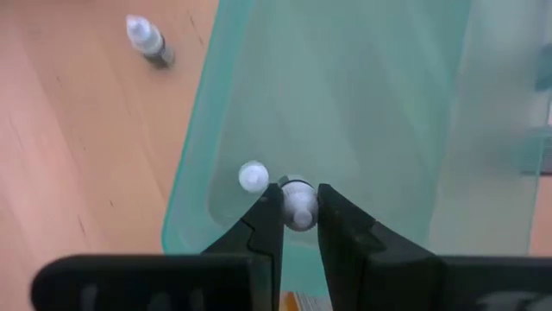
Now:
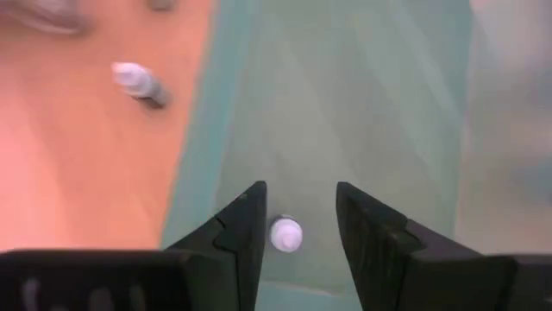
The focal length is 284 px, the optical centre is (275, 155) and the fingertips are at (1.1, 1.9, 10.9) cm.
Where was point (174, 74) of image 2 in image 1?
[179, 33]
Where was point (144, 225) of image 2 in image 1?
[151, 179]
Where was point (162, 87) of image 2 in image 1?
[167, 46]
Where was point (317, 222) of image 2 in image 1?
[317, 181]
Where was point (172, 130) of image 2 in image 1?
[178, 88]
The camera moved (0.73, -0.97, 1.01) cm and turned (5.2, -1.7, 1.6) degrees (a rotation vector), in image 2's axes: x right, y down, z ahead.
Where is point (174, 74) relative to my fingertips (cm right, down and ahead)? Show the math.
In image 1: (179, 33)
Lens distortion: small
Corrected for the turn = (179, 33) rotated by (-5.2, 1.7, -1.6) degrees = (188, 66)
Parallax in x = 188 - 174 = 14 px
Pixels from centre = 188 - 275 = -87 px
Depth = (focal length * move right - pixels from centre * move ahead) / parallax = (284 * 0.73 - (-87) * 1.01) / 14 = (207.32 - (-87.87)) / 14 = 295.19 / 14 = 21.1 cm
Right of the camera = (x - centre x) * depth / focal length = (174 - 275) * 21.1 / 284 = -7.5 cm
Down from the camera = (y - centre y) * depth / focal length = (74 - 155) * 21.1 / 284 = -6.0 cm
From the fingertips = (right, down, depth) - fingertips = (-7.5, -6.0, 21.1) - (1.1, 1.9, 10.9) = (-8.6, -7.9, 10.2) cm
If I closed now, would that point be between the fingertips? no
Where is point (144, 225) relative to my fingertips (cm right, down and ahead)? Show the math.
In image 1: (151, 179)
Lens distortion: small
Corrected for the turn = (151, 179) rotated by (-5.2, 1.7, -1.6) degrees = (161, 208)
Parallax in x = 161 - 144 = 17 px
Pixels from centre = 161 - 275 = -114 px
Depth = (focal length * move right - pixels from centre * move ahead) / parallax = (284 * 0.73 - (-114) * 1.01) / 17 = (207.32 - (-115.14)) / 17 = 322.46 / 17 = 19.0 cm
Right of the camera = (x - centre x) * depth / focal length = (144 - 275) * 19.0 / 284 = -8.8 cm
Down from the camera = (y - centre y) * depth / focal length = (225 - 155) * 19.0 / 284 = 4.7 cm
From the fingertips = (right, down, depth) - fingertips = (-8.8, 4.7, 19.0) - (1.1, 1.9, 10.9) = (-9.9, 2.8, 8.1) cm
If I closed now, would that point be between the fingertips? no
